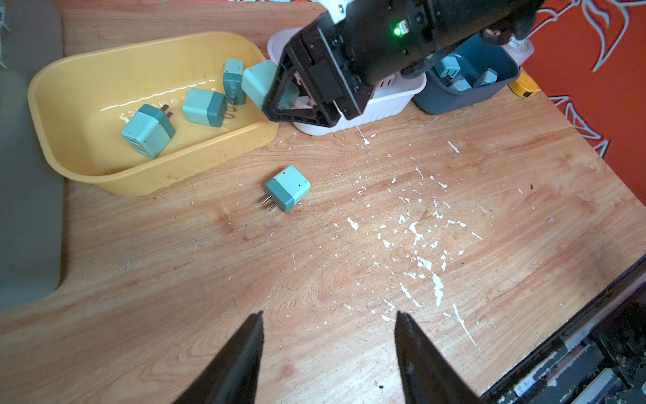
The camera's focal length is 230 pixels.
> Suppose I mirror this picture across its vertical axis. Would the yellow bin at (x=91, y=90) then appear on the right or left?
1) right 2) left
1) right
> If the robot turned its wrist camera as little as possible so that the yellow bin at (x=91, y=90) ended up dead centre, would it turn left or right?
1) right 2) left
2) left
